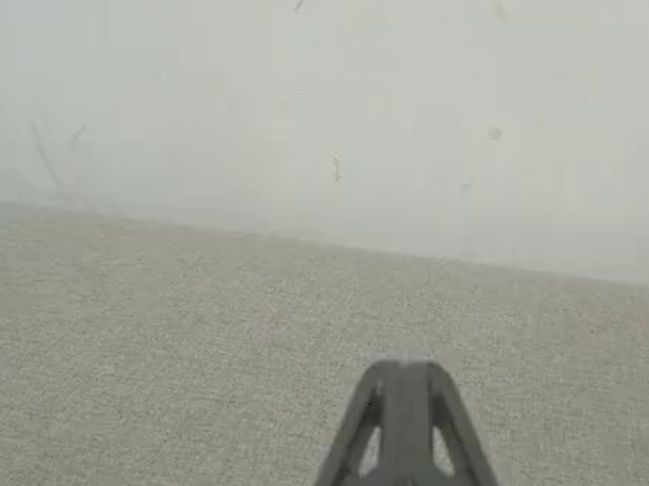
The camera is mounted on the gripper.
Prompt: I need the actual distance from the spot at pixel <335, 73> to the spot at pixel <43, 70>, not the on-screen one. Measure in m.
Response: 0.245 meters.

Prompt: Which of these two is further from the camera: the spot at pixel <241, 301>, the spot at pixel <639, 120>?
Response: The spot at pixel <639, 120>.

Prompt: Depth to the spot at pixel <360, 2>, please. Measure in m.
Response: 0.529 meters.

Prompt: which one is more distant the spot at pixel <582, 396> or the spot at pixel <43, 70>
Response: The spot at pixel <43, 70>.

Prompt: Is the spot at pixel <635, 473> more in the foreground than the spot at pixel <335, 73>?
Response: Yes.

Prompt: The spot at pixel <639, 120> to the spot at pixel <360, 2>, how far in m?
Response: 0.221 meters.

